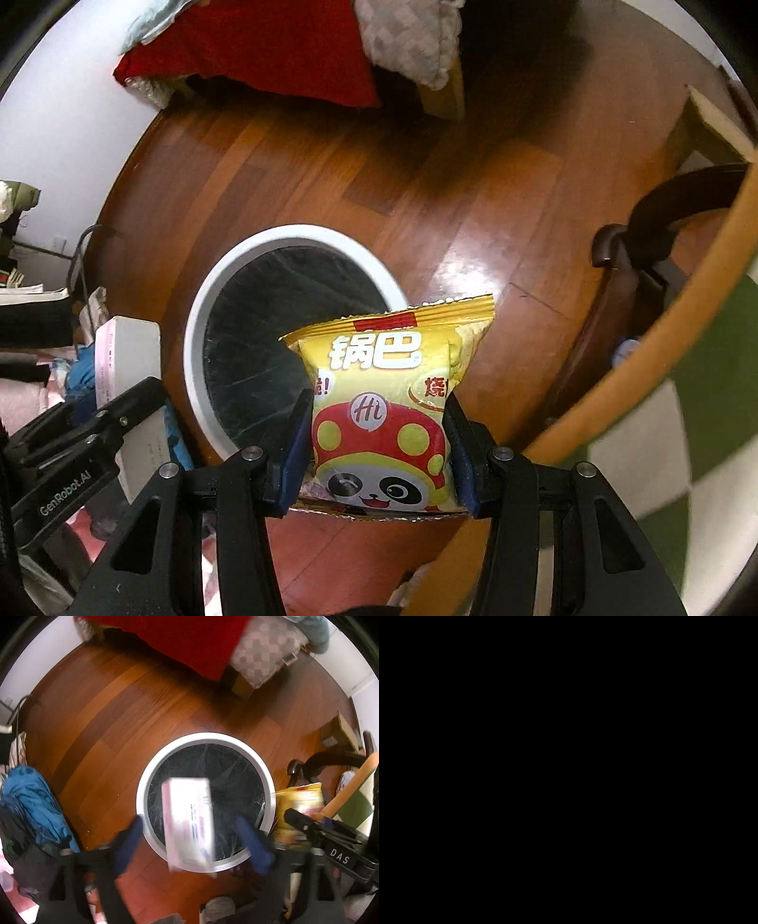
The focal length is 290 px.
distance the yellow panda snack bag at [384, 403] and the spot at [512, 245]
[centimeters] 45.2
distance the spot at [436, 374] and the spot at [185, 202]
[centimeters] 96.9
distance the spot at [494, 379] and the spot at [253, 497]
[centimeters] 43.7
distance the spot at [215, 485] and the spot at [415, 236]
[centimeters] 49.1
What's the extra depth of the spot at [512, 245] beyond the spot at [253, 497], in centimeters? 38.7
